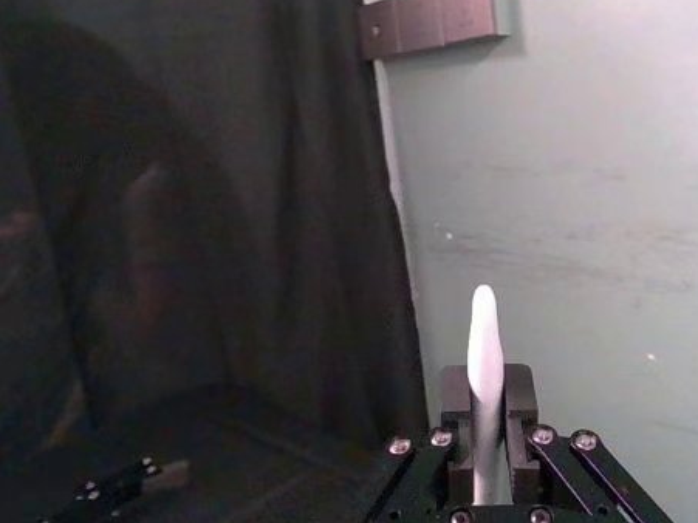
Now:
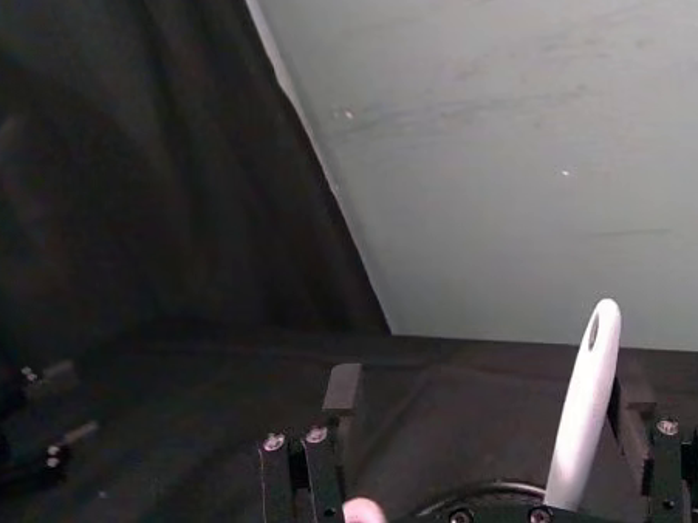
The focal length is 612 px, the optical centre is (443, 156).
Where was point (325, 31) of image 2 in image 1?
[448, 156]
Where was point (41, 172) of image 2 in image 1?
[165, 226]
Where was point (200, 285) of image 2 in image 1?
[269, 361]
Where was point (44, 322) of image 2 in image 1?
[127, 365]
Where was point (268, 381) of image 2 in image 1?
[339, 506]
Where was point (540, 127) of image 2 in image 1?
[637, 307]
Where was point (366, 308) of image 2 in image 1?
[415, 422]
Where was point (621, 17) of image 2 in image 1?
out of view
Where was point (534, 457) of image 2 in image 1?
out of view
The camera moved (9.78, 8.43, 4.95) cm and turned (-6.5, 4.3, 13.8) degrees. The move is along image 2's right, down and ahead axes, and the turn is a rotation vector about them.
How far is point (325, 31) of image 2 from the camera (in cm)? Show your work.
Same point in image 1: (448, 156)
Lens distortion: small
With the camera's turn undone = (448, 156) rotated by (6.5, -4.3, -13.8) degrees = (394, 91)
Parallax in x = 394 − 325 = 69 px
Pixels from centre = 394 − 443 = -49 px
Depth = (focal length × move right − pixels from centre × move ahead) / parallax = (612 × 9.78 − (-49) × 4.95) / 69 = (5985.36 − (-242.55)) / 69 = 6227.91 / 69 = 90.3 cm
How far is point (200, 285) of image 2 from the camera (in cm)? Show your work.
Same point in image 1: (269, 361)
Lens distortion: small
With the camera's turn undone = (269, 361) rotated by (6.5, -4.3, -13.8) degrees = (271, 330)
Parallax in x = 271 − 200 = 71 px
Pixels from centre = 271 − 443 = -172 px
Depth = (focal length × move right − pixels from centre × move ahead) / parallax = (612 × 9.78 − (-172) × 4.95) / 71 = (5985.36 − (-851.4)) / 71 = 6836.76 / 71 = 96.3 cm
